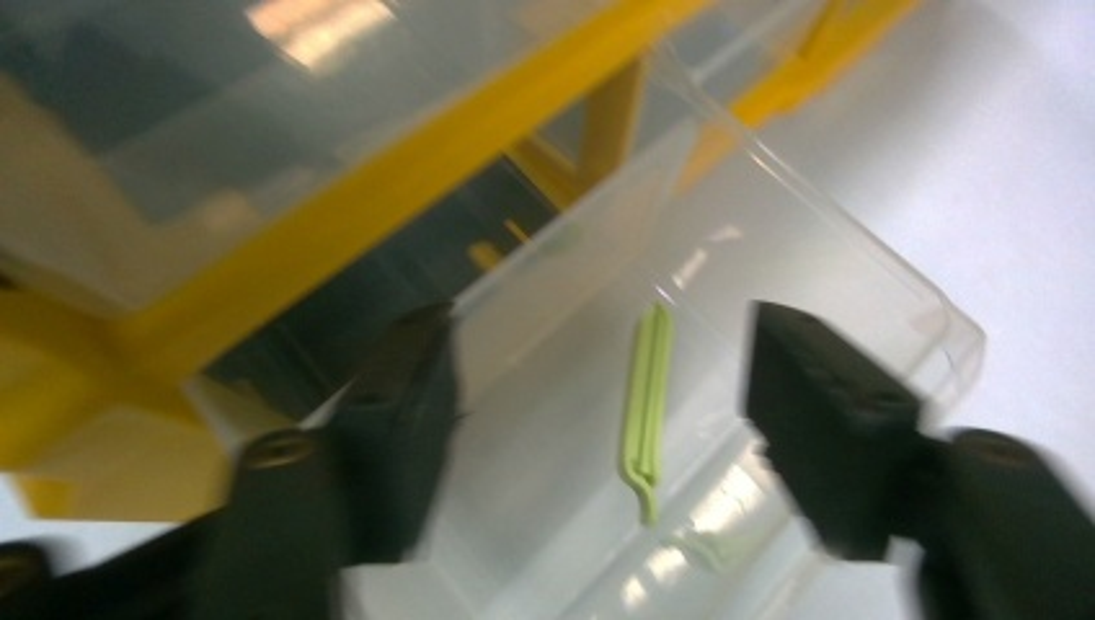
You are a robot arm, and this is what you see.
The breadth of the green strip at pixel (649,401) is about 0.014m.
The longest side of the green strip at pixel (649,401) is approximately 0.062m.
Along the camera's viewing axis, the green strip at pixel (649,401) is 0.174m out.
